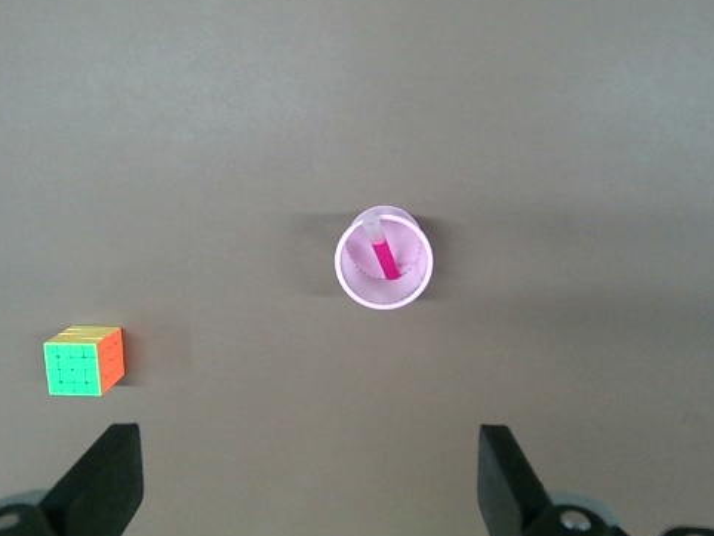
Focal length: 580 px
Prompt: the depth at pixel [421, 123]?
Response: 23.4 inches

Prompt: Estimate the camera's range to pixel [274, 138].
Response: 23.9 inches

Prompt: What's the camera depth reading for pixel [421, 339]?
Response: 25.4 inches

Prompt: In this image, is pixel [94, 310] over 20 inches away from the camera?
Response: Yes

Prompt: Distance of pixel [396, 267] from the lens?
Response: 23.4 inches

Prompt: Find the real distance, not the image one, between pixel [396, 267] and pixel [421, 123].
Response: 6.0 inches

